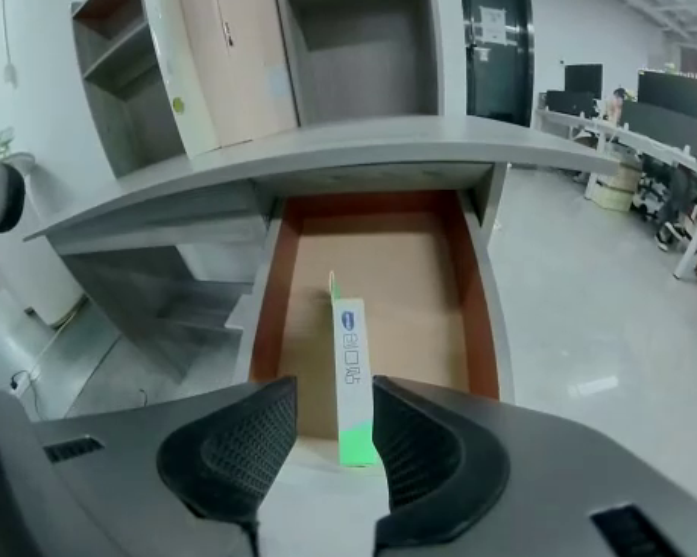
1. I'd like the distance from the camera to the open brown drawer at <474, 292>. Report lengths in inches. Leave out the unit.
7.0
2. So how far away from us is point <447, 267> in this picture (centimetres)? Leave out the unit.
22.7
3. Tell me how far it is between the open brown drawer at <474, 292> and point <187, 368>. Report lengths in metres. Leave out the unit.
1.081
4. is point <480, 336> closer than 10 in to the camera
Yes
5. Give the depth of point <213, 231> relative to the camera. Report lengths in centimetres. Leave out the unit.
21.6
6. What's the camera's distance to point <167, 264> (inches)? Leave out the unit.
27.9
